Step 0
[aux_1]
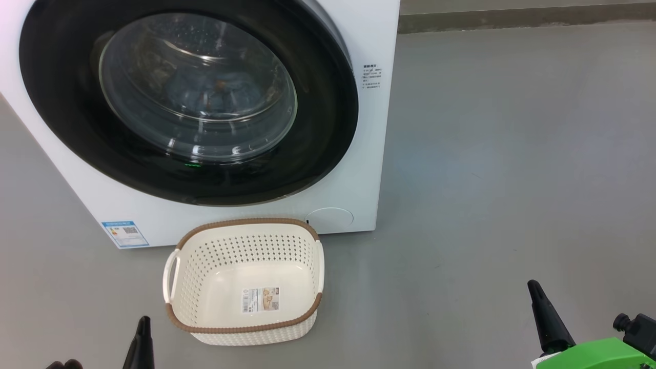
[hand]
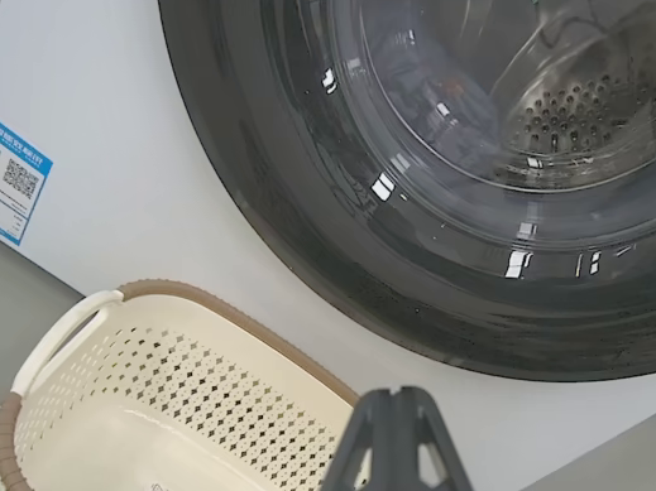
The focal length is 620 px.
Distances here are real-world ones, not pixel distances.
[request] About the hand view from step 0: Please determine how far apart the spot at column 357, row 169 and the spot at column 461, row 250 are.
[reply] 0.089 meters
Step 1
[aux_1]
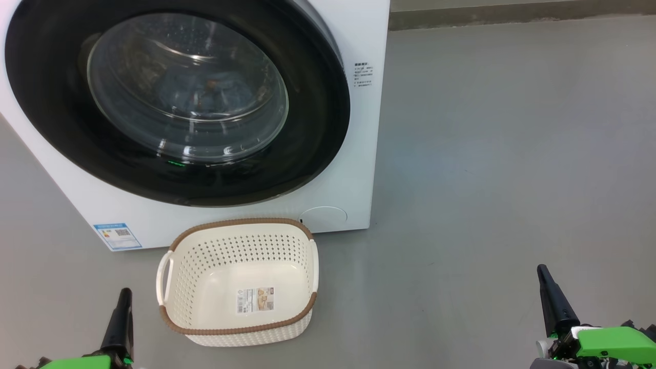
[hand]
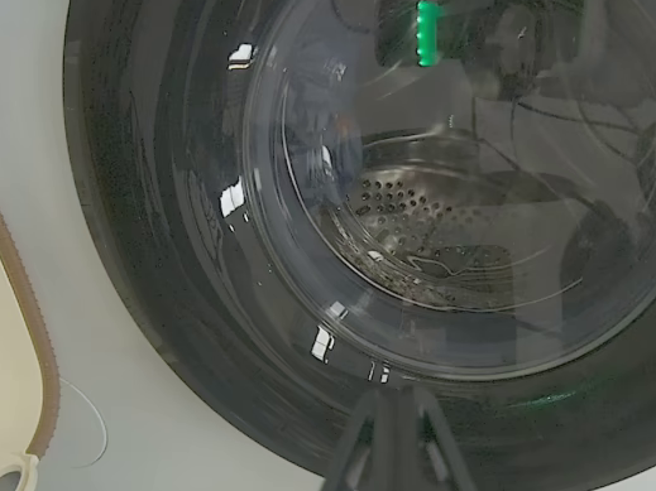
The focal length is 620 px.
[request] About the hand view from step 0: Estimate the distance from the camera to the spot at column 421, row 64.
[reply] 0.402 meters
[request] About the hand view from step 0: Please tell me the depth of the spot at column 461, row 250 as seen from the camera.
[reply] 0.415 meters
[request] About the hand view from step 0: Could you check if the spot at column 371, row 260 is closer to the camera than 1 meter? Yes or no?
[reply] Yes
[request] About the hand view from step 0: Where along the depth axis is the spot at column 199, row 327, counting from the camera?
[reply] 0.504 meters
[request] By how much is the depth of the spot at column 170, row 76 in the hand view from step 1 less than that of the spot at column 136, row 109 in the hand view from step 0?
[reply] 0.094 meters
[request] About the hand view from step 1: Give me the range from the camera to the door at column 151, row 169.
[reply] 0.373 meters
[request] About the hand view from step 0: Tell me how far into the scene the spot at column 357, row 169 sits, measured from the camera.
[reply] 0.407 meters
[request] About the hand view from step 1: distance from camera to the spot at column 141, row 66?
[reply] 0.350 meters
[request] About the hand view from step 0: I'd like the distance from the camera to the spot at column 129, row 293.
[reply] 0.451 meters
